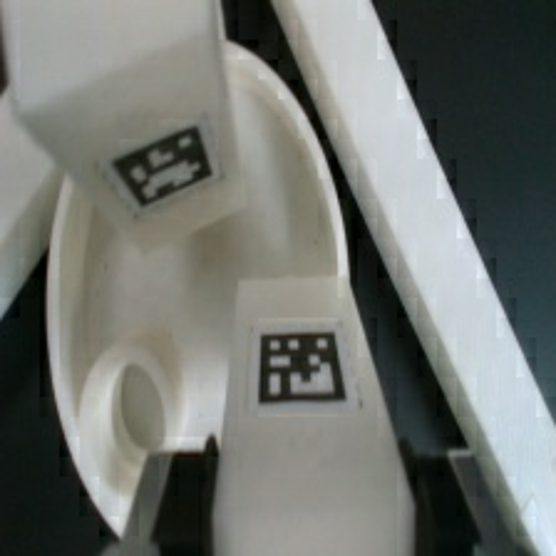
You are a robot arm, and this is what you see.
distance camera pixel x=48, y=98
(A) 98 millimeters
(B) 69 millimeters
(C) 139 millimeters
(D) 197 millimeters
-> (B) 69 millimeters
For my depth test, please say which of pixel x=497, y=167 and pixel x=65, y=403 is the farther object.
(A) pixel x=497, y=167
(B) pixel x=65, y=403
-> (A) pixel x=497, y=167
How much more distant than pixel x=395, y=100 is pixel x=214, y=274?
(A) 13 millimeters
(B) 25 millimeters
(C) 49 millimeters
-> (B) 25 millimeters
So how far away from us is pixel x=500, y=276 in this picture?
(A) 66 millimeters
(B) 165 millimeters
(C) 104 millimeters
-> (B) 165 millimeters
